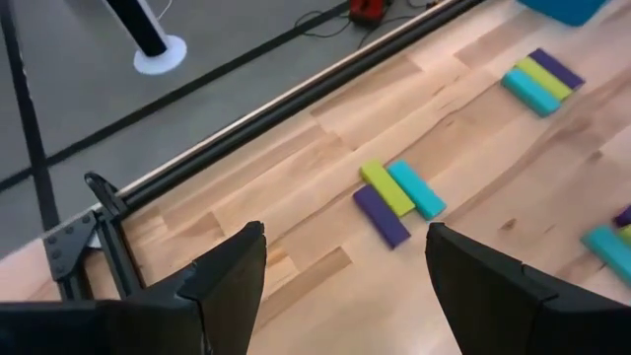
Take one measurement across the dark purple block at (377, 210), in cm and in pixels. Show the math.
Real size ≈ 7.3 cm
Opposite edges: (361, 189), (401, 241)
Size in pixels = sqrt((401 - 361)^2 + (241 - 189)^2) = 66 px
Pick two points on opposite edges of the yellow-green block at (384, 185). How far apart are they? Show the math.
Real size ≈ 7.5 cm
Opposite edges: (365, 164), (408, 211)
Size in pixels = sqrt((408 - 365)^2 + (211 - 164)^2) = 64 px
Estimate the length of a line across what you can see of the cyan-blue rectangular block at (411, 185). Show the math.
Real size ≈ 7.6 cm
Opposite edges: (392, 165), (438, 214)
Size in pixels = sqrt((438 - 392)^2 + (214 - 165)^2) = 67 px
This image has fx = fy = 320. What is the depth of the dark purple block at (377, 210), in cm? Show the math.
Distance = focal length * real size / size in pixels = 320 * 7.3 / 66 = 35.4 cm
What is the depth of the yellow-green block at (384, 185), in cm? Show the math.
Distance = focal length * real size / size in pixels = 320 * 7.5 / 64 = 37.5 cm
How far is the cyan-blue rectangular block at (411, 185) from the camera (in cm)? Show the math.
Distance = focal length * real size / size in pixels = 320 * 7.6 / 67 = 36.3 cm
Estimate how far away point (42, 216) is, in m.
1.401
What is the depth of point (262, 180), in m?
0.403
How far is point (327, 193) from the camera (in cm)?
38.7
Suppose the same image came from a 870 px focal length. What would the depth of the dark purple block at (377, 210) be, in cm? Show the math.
Distance = focal length * real size / size in pixels = 870 * 7.3 / 66 = 96.2 cm
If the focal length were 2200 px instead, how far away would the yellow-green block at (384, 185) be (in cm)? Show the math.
Distance = focal length * real size / size in pixels = 2200 * 7.5 / 64 = 257.8 cm
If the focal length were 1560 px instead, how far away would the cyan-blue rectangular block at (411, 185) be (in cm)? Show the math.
Distance = focal length * real size / size in pixels = 1560 * 7.6 / 67 = 177.0 cm
